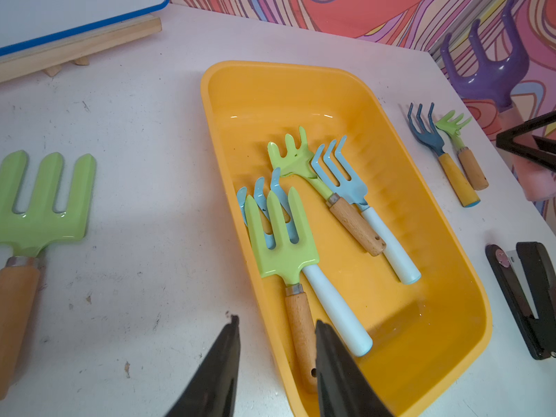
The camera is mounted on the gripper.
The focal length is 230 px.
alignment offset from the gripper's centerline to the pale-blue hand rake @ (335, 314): 62 millimetres to the right, then 116 millimetres down
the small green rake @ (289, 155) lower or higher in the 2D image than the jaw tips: higher
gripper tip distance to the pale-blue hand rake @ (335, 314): 169 millimetres
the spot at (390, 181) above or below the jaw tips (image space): above
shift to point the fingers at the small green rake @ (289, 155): 20 millimetres to the right, then 3 millimetres up
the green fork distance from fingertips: 154 millimetres
